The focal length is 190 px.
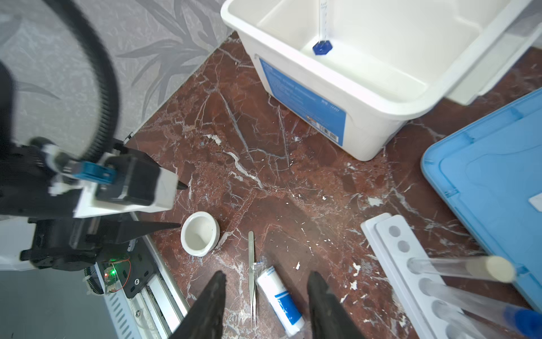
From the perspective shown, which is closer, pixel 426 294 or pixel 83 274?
pixel 426 294

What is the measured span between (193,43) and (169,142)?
315mm

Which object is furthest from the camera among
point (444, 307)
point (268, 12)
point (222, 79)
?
point (222, 79)

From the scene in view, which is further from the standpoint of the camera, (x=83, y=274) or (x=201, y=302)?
(x=83, y=274)

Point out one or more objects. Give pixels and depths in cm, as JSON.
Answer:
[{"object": "tweezers", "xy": [251, 273], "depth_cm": 31.6}]

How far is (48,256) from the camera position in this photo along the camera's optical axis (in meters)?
0.27

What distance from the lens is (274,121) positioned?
1.366 ft

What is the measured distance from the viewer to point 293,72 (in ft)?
0.89

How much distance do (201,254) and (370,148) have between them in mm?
309

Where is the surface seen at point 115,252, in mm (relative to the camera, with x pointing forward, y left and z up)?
(365, 283, -147)

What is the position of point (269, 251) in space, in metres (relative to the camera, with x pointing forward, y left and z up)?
(0.329, -0.010, -0.130)

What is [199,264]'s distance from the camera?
0.35 metres

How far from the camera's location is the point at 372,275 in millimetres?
278

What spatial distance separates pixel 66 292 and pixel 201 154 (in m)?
0.39

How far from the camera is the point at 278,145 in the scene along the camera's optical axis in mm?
393

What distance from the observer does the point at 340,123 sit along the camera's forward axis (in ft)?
0.93

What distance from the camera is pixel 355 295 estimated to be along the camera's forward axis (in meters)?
0.28

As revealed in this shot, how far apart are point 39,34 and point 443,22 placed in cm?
71.6
